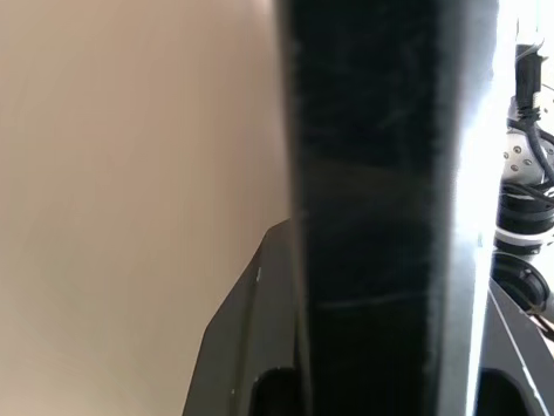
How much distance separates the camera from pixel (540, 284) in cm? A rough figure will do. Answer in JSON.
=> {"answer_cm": 35}
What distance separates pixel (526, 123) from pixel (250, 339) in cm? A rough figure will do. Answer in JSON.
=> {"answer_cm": 27}
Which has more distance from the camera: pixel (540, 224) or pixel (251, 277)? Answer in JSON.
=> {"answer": "pixel (540, 224)"}
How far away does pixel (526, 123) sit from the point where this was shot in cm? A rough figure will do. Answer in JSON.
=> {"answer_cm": 27}
